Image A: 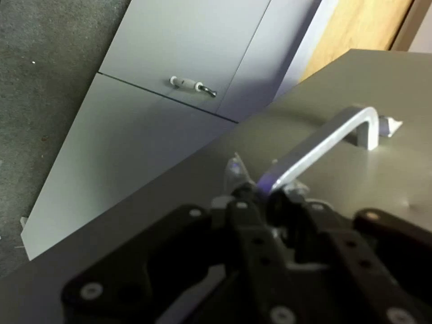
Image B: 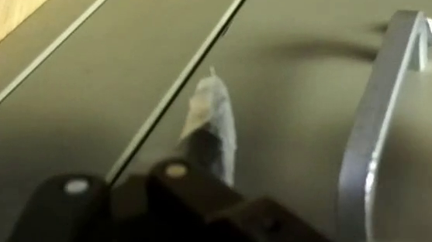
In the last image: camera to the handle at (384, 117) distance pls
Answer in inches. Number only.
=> 6.4
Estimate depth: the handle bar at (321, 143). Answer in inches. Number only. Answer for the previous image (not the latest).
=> 6.4
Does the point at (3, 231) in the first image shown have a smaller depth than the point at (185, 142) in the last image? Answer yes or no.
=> No.
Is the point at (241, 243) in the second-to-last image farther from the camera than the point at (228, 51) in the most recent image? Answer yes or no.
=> No.
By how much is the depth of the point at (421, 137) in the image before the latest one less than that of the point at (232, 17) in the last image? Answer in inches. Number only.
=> 3.3
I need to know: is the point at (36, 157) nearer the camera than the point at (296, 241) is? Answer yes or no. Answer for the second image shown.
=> No.
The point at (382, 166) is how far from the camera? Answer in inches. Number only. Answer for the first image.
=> 7.3
